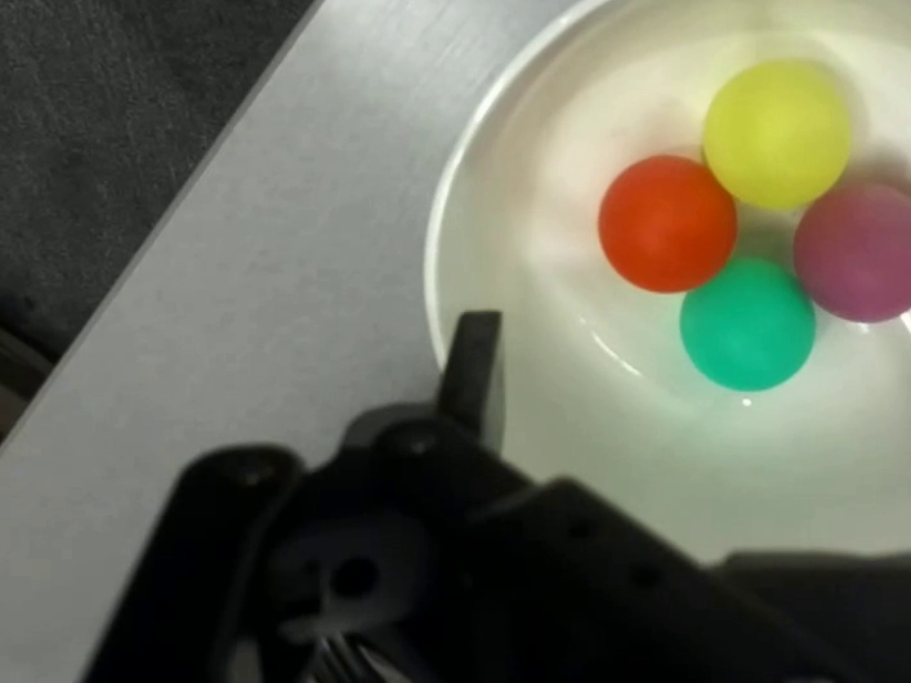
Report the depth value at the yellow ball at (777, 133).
around 9.6in
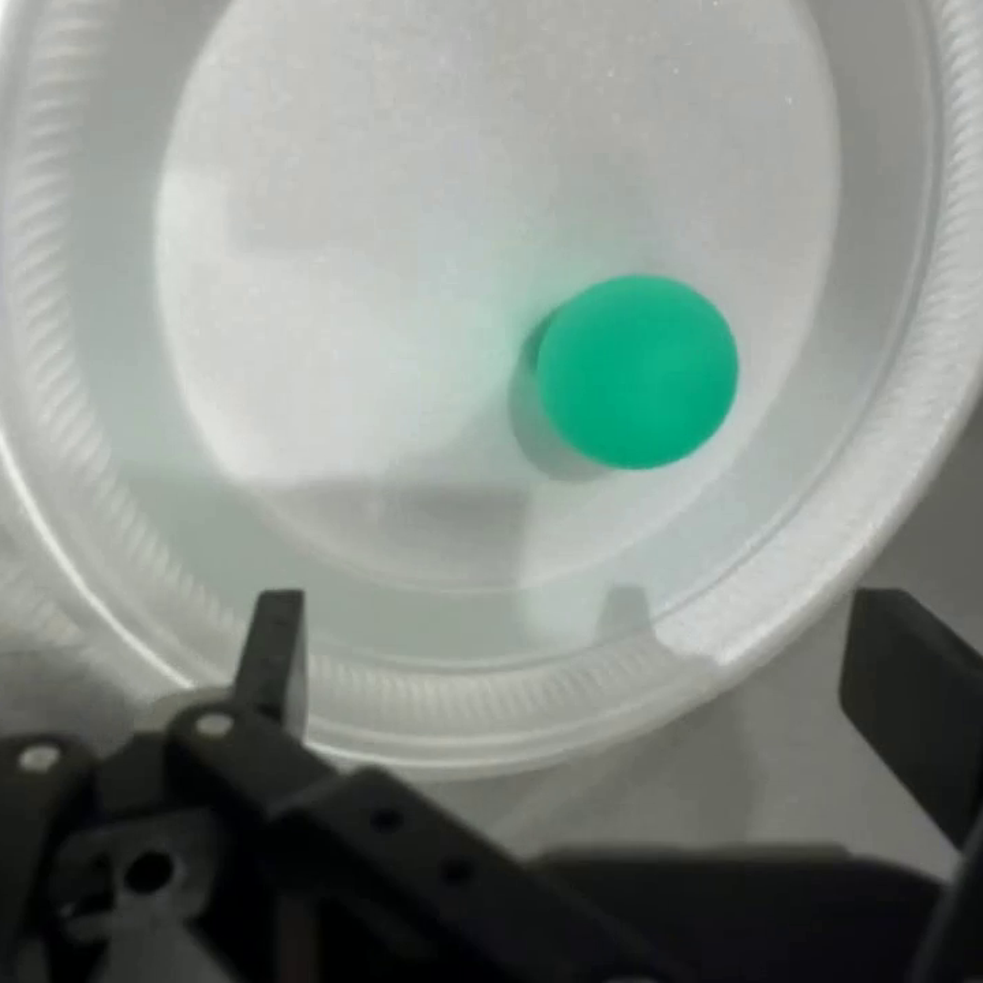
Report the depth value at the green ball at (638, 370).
around 7.7in
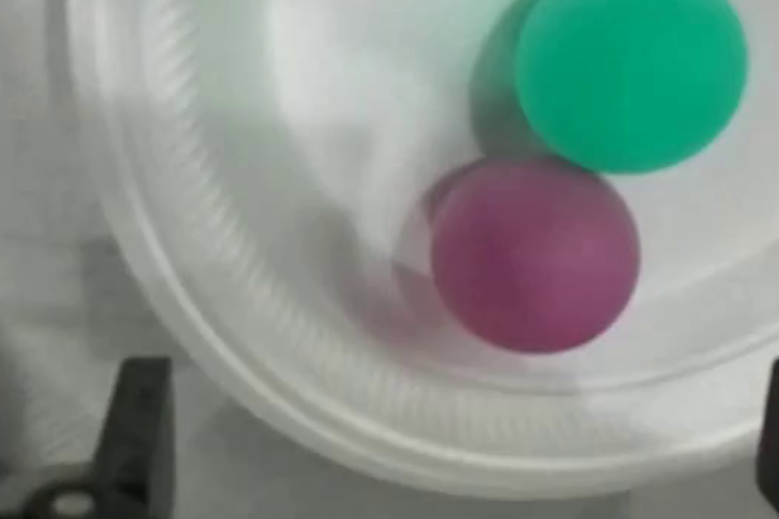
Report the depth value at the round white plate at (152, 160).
around 7.6in
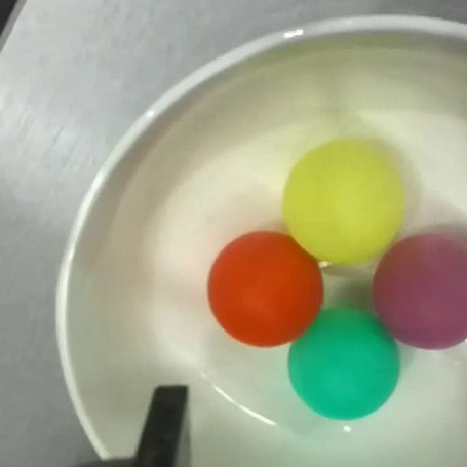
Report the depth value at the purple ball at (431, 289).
around 9.6in
